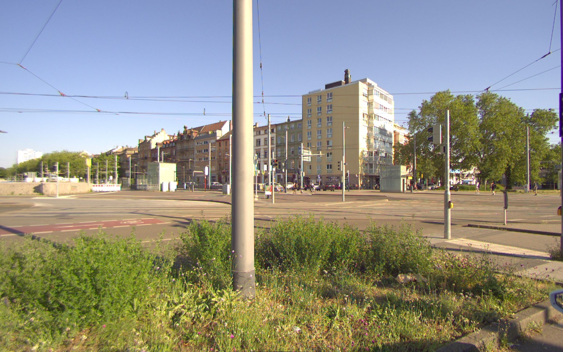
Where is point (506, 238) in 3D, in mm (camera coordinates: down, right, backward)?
(1540, 5901, -7641)

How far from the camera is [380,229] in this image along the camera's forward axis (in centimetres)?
931

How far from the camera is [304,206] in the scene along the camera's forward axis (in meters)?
16.8

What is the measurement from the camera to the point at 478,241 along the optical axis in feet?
23.9

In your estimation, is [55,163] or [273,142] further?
[273,142]

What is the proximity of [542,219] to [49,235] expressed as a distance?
17.0 m

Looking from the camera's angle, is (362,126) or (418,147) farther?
(362,126)

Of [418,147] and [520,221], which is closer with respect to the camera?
[520,221]

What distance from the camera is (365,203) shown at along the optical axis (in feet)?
62.6

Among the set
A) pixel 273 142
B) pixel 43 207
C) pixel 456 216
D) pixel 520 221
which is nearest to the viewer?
pixel 520 221

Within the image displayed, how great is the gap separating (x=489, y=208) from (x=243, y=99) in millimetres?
17270

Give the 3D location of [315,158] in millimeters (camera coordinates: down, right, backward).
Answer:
(-4690, 7829, -70431)

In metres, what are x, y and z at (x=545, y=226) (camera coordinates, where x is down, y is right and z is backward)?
(1.46, 8.19, -9.03)

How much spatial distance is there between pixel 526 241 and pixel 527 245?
0.42 m

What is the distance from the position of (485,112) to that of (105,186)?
7380cm

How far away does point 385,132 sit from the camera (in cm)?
7148

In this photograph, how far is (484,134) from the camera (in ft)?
203

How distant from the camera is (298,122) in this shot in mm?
76640

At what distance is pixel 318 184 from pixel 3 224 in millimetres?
61073

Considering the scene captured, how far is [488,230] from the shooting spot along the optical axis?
29.7 ft

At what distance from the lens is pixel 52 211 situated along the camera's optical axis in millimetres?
14041

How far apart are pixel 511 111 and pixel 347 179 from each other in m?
36.3

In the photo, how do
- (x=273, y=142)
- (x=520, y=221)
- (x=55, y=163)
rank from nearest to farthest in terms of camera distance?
(x=520, y=221), (x=55, y=163), (x=273, y=142)
